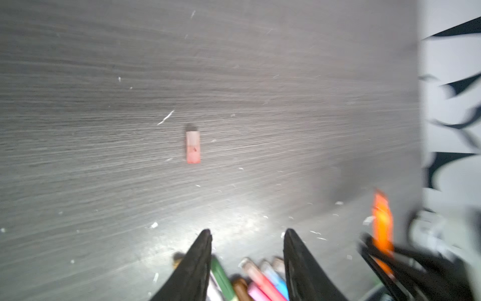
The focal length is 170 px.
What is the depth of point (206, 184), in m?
0.22
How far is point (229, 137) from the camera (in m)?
0.23
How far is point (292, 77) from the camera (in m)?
0.28
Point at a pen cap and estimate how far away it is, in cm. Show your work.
Pixel: (193, 147)
Edge pixels: (192, 131), (193, 163)
Size in pixels = √((193 − 192)² + (163 − 131)²) = 32 px
True size ≈ 3.6 cm
Depth = focal length × true size / size in pixels = 170 × 3.6 / 32 = 19.1 cm
